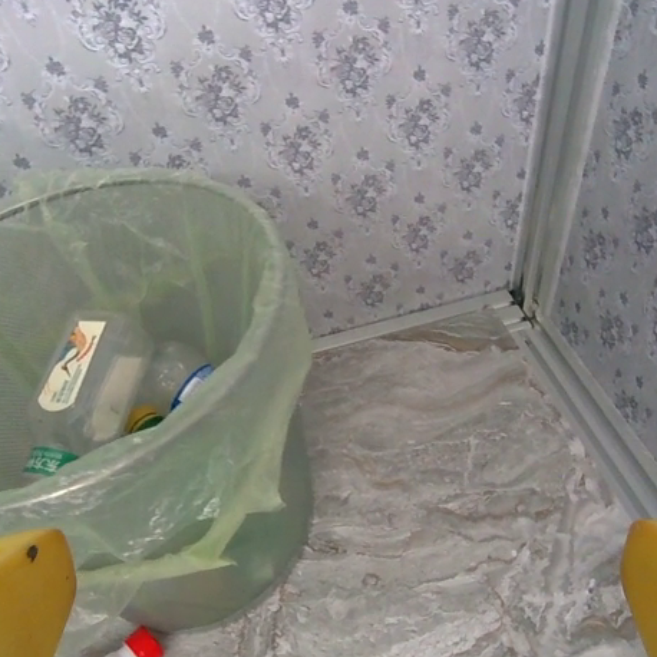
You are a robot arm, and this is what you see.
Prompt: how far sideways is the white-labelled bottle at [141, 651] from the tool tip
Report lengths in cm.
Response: 15.4cm to the left, approximately.

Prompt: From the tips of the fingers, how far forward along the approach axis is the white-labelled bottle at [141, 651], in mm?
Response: The white-labelled bottle at [141, 651]: 215mm.

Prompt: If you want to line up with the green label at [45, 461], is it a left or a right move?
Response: Left for the green label at [45, 461].

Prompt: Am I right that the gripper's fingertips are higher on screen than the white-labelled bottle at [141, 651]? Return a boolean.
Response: True.

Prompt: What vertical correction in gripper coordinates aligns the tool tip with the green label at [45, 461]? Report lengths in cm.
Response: It's 17.3cm down.

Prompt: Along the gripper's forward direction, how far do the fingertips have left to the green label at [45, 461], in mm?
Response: About 251mm along the axis.

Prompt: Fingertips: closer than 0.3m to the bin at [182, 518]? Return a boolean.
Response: True

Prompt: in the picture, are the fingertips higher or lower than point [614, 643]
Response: The fingertips are higher in the picture.

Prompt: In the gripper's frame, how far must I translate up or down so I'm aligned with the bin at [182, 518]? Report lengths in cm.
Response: The gripper should go 11.0cm down.

